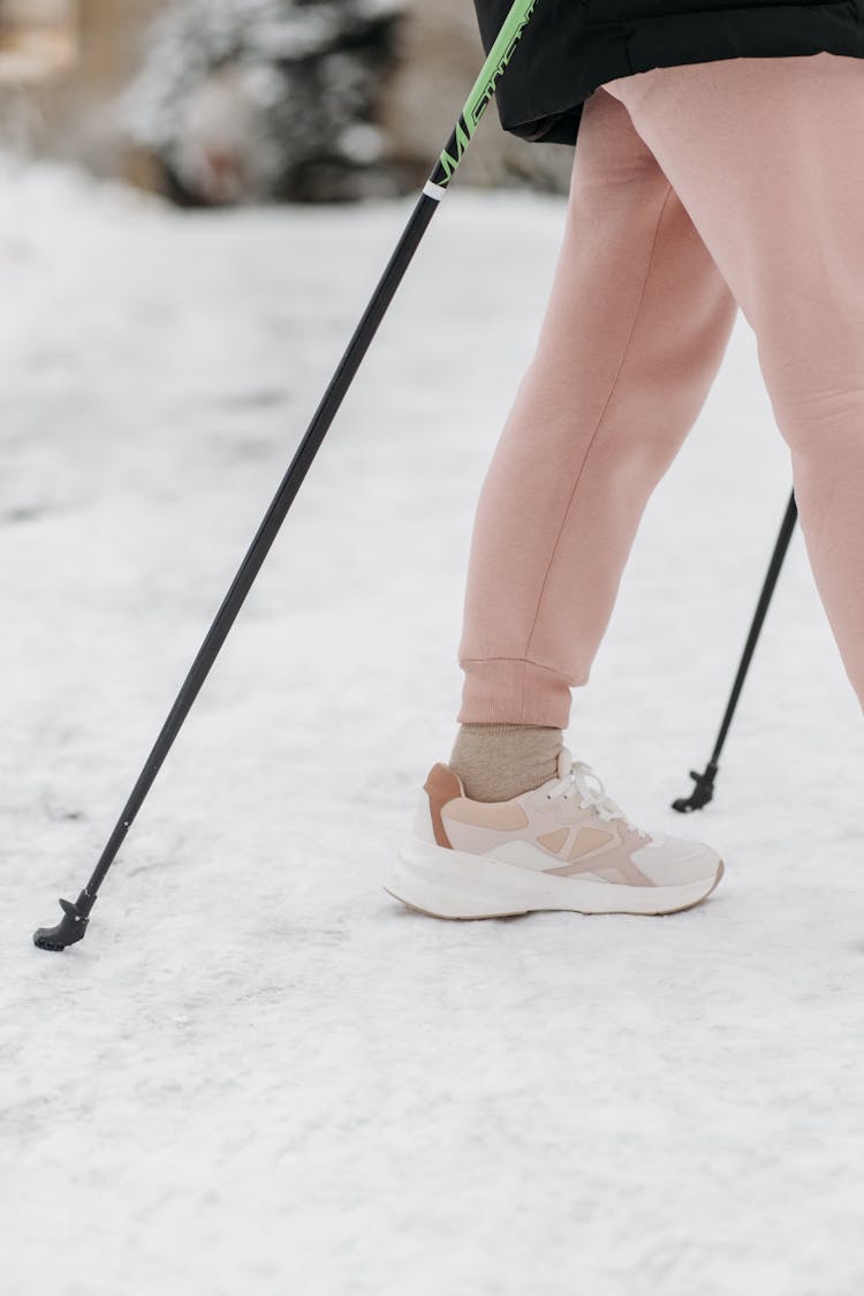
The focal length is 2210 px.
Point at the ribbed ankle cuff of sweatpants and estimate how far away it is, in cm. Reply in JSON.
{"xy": [513, 693], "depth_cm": 182.2}
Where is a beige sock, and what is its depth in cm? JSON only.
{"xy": [504, 759], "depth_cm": 184.3}
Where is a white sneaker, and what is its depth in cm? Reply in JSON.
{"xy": [543, 853], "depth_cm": 183.9}
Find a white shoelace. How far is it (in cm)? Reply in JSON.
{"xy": [592, 796], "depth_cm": 186.2}
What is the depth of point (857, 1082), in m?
1.55
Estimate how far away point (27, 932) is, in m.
1.82
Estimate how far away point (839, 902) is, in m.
1.85
